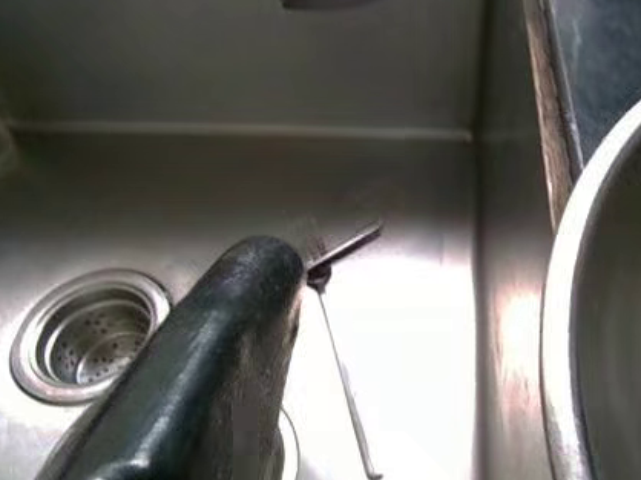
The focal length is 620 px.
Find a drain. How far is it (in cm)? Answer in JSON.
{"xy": [89, 327], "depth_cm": 42.6}
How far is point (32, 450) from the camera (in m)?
0.36
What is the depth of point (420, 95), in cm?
48.8
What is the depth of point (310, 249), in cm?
44.3
